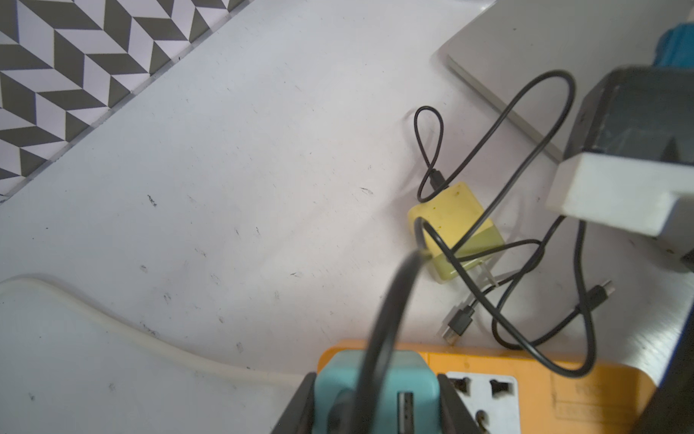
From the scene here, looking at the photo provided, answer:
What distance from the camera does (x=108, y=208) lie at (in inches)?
8.89

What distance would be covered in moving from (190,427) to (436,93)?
0.903ft

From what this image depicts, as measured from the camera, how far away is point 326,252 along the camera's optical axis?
0.177 metres

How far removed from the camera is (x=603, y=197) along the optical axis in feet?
0.257

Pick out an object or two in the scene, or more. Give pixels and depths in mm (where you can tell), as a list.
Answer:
- laptop charger [421, 380]: 77 mm
- orange power strip [594, 390]: 113 mm
- yellow charger [457, 236]: 149 mm
- black cable [396, 296]

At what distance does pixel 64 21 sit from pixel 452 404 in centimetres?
35.3

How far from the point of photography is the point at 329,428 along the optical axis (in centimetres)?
7.2

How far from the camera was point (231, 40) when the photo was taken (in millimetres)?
258

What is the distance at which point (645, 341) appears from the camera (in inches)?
5.06

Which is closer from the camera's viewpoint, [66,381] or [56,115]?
[66,381]

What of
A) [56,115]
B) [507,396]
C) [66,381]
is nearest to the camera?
[507,396]

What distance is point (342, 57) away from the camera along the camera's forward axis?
22.6cm

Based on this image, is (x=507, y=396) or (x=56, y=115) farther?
(x=56, y=115)

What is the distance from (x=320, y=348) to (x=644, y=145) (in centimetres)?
16.8

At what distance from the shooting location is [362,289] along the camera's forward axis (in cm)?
16.5

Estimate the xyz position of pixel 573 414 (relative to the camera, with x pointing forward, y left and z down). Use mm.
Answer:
(112, -108, 88)

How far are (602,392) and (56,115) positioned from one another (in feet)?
1.455

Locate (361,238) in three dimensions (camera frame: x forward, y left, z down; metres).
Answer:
(0.175, -0.011, 0.015)
